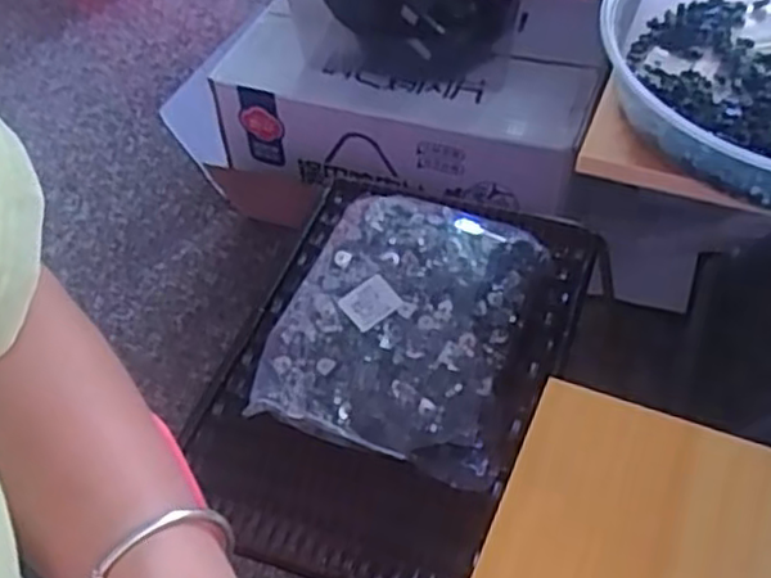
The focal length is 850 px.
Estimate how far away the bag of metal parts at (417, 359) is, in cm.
61.1
